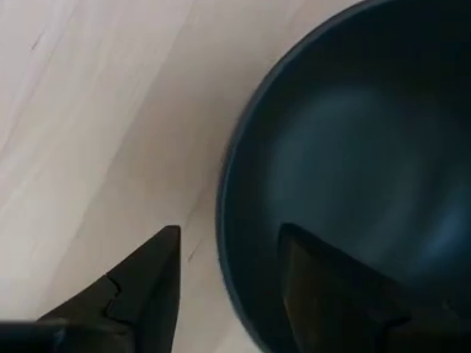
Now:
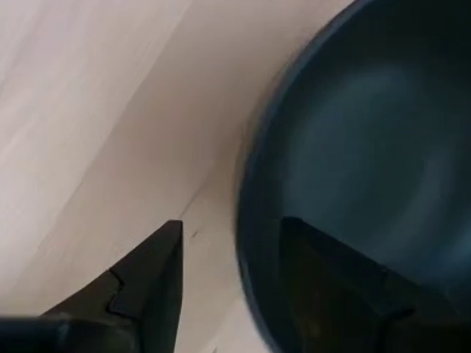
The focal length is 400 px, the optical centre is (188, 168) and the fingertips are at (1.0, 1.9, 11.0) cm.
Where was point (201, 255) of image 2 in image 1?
[197, 284]
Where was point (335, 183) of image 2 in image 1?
[312, 194]
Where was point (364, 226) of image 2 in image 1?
[344, 231]
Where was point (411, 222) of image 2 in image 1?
[388, 222]
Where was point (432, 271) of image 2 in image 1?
[410, 271]
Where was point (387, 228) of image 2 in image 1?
[366, 230]
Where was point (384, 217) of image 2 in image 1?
[362, 220]
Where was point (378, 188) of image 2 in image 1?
[353, 195]
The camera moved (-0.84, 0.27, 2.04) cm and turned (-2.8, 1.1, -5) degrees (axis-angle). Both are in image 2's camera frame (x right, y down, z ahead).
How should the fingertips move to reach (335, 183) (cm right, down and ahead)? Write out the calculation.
Same point in image 1: (312, 194)
Lens distortion: small
Without the rotation = (312, 194) rotated by (2.8, -1.1, 5) degrees = (301, 185)
Disparity in x = 301 - 335 = -34 px
Pixels from centre = 301 - 188 = 113 px
Depth = (focal length * move right - pixels from centre * move ahead) / disparity = (400 * (-0.84) - 113 * 2.04) / (-34) = (-336 - 230.52) / (-34) = -566.52 / (-34) = 16.7 cm
Right of the camera = (x - centre x) * depth / focal length = (335 - 188) * 16.7 / 400 = 6.1 cm
Down from the camera = (y - centre y) * depth / focal length = (183 - 168) * 16.7 / 400 = 0.6 cm
Offset = (right, down, depth) - fingertips = (6.1, 0.6, 16.7) - (1.0, 1.9, 11.0) = (5.1, -1.3, 5.7) cm
Between the fingers? no
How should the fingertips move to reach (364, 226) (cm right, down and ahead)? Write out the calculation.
Same point in image 1: (344, 231)
Lens distortion: small
Without the rotation = (344, 231) rotated by (2.8, -1.1, 5) degrees = (329, 224)
Disparity in x = 329 - 364 = -35 px
Pixels from centre = 329 - 188 = 141 px
Depth = (focal length * move right - pixels from centre * move ahead) / disparity = (400 * (-0.84) - 141 * 2.04) / (-35) = (-336 - 287.64) / (-35) = -623.64 / (-35) = 17.8 cm
Right of the camera = (x - centre x) * depth / focal length = (364 - 188) * 17.8 / 400 = 7.8 cm
Down from the camera = (y - centre y) * depth / focal length = (226 - 168) * 17.8 / 400 = 2.6 cm
Offset = (right, down, depth) - fingertips = (7.8, 2.6, 17.8) - (1.0, 1.9, 11.0) = (6.8, 0.7, 6.8) cm
Between the fingers? no
